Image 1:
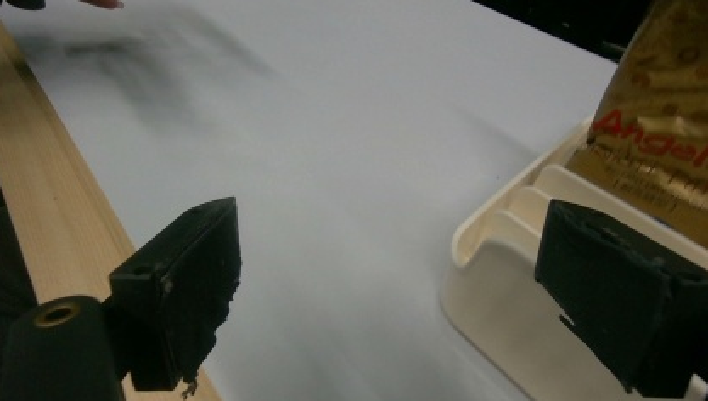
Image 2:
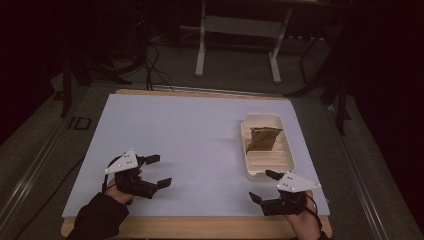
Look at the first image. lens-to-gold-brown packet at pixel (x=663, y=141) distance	158 millimetres
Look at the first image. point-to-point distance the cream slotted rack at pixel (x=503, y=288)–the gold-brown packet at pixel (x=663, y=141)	97 millimetres
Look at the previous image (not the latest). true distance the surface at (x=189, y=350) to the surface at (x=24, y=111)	347 millimetres
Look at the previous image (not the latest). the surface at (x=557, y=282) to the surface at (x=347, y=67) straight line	327 millimetres
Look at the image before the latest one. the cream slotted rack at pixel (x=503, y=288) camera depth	141 millimetres
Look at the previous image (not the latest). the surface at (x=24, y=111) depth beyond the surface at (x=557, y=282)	212 millimetres
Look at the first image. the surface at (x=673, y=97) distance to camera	149 millimetres
